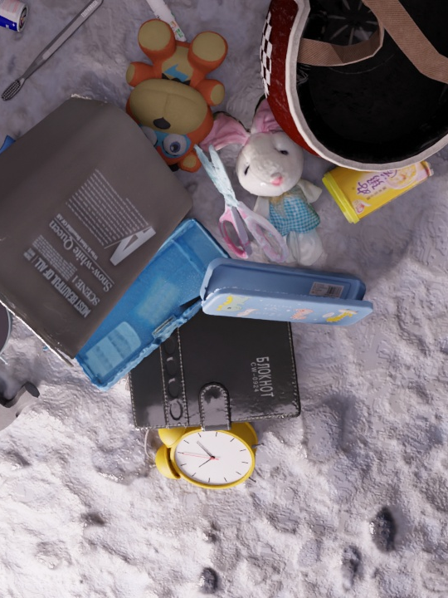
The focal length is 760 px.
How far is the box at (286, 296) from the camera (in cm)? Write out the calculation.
Edges: (201, 288), (372, 304)
Physical span ≈ 20.1 cm
Span in pixels = √((372 - 201)² + (304 - 288)²) = 172 px
Depth = focal length × physical span / span in pixels = 760 × 20.1 / 172 = 88.8 cm
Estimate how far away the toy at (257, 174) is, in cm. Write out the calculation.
Edges: (262, 100), (312, 266)
Physical span ≈ 19.7 cm
Span in pixels = √((312 - 262)² + (266 - 100)²) = 173 px
Depth = focal length × physical span / span in pixels = 760 × 19.7 / 173 = 86.5 cm
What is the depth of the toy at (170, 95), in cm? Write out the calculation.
Edges: (168, 25), (169, 167)
Physical span ≈ 16.0 cm
Span in pixels = √((169 - 168)² + (167 - 25)²) = 142 px
Depth = focal length × physical span / span in pixels = 760 × 16.0 / 142 = 85.6 cm
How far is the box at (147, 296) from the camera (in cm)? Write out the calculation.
Edges: (213, 237), (94, 385)
Physical span ≈ 22.4 cm
Span in pixels = √((213 - 94)² + (385 - 237)²) = 190 px
Depth = focal length × physical span / span in pixels = 760 × 22.4 / 190 = 89.6 cm
